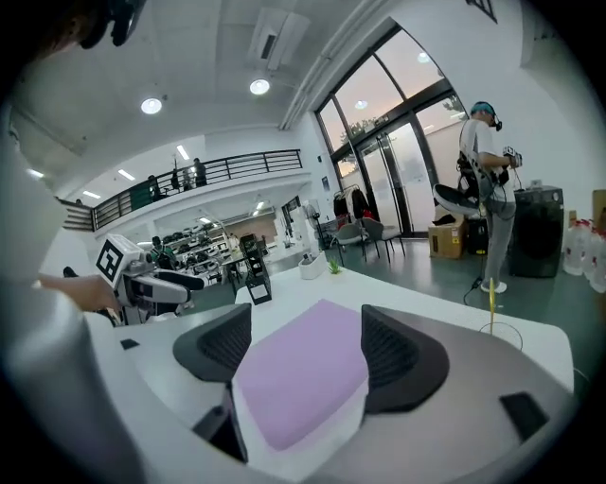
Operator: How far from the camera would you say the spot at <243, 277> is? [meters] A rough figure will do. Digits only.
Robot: 3.76
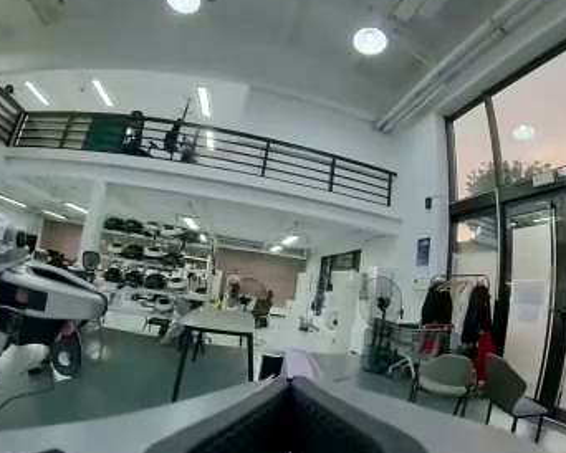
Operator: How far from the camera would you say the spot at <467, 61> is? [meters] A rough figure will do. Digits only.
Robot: 2.99
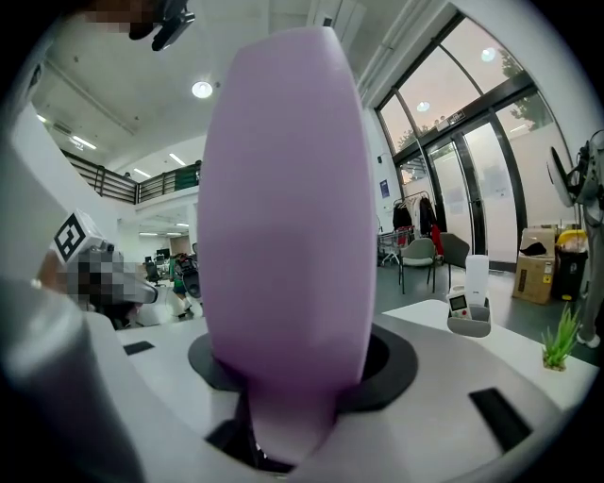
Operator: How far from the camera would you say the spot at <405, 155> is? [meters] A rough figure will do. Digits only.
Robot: 2.66
